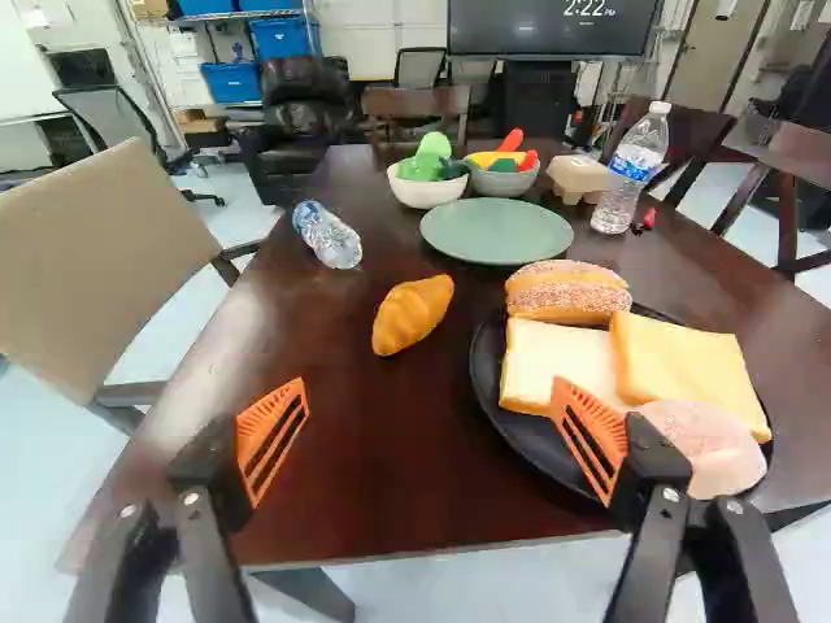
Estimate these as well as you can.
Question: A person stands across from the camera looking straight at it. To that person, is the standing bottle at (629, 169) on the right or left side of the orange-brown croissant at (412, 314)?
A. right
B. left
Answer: B.

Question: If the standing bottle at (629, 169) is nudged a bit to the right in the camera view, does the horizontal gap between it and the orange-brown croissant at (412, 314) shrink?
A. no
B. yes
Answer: A.

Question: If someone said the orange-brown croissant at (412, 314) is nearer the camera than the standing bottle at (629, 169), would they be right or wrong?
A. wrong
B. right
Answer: B.

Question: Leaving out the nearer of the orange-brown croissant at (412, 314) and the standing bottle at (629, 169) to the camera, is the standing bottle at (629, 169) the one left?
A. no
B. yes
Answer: B.

